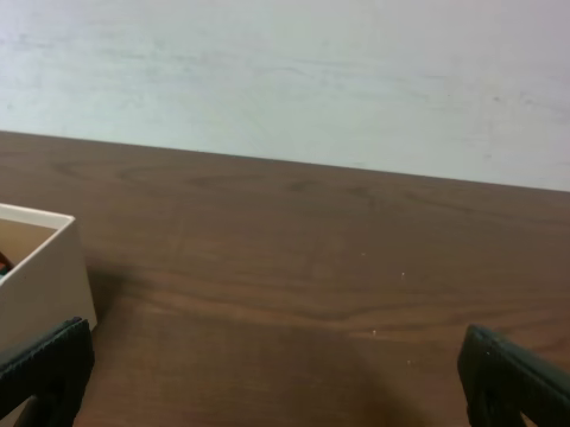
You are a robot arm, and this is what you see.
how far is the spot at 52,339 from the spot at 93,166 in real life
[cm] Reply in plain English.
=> 50.9 centimeters or so.
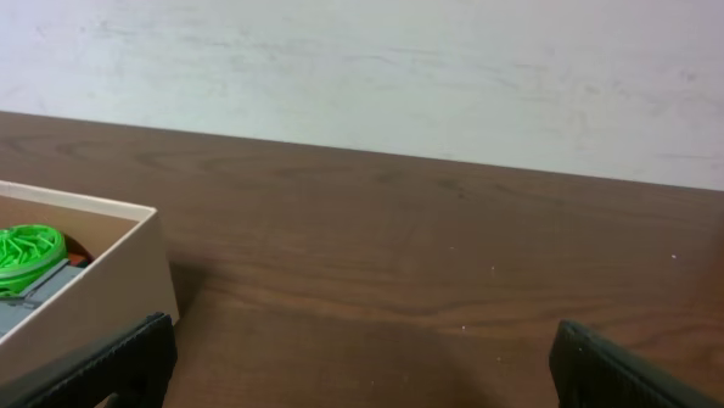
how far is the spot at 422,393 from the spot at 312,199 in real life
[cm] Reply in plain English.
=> 26.7 centimeters or so.
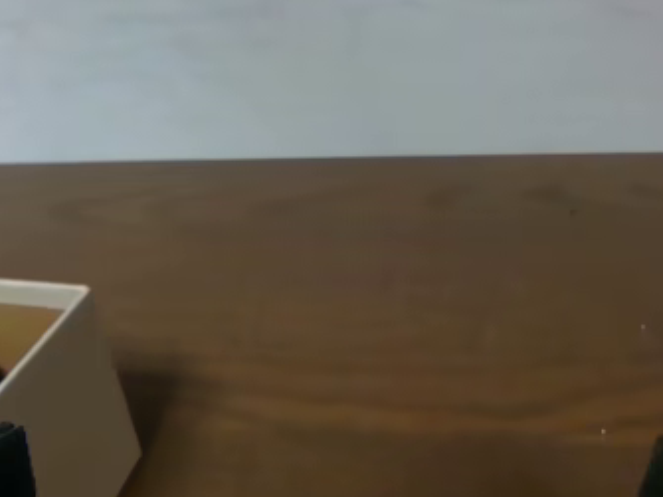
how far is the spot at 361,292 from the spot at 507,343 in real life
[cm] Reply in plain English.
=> 10.2 centimeters or so.
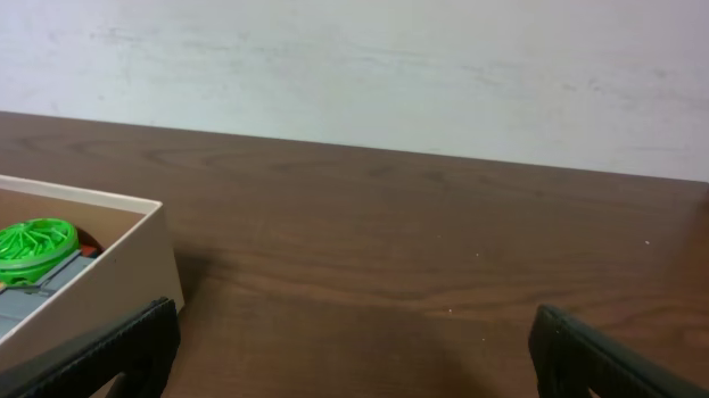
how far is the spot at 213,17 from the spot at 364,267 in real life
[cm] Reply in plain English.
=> 42.2 centimeters or so.
